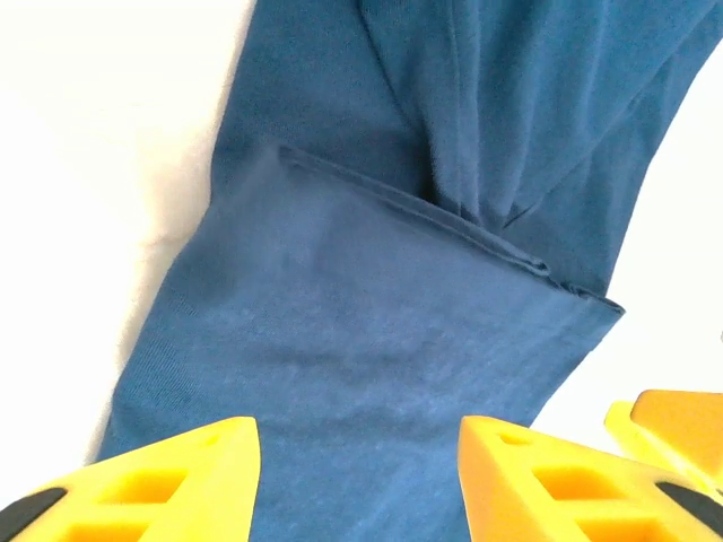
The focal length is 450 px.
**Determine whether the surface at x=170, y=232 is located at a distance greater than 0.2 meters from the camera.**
No.

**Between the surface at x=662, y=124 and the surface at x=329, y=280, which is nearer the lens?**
The surface at x=329, y=280.

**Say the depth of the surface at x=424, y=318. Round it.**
About 0.18 meters.

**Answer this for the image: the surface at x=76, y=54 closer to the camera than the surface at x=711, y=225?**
Yes.

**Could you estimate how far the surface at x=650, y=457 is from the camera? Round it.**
About 0.20 meters.

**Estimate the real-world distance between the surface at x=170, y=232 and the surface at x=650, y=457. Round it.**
About 0.22 meters.

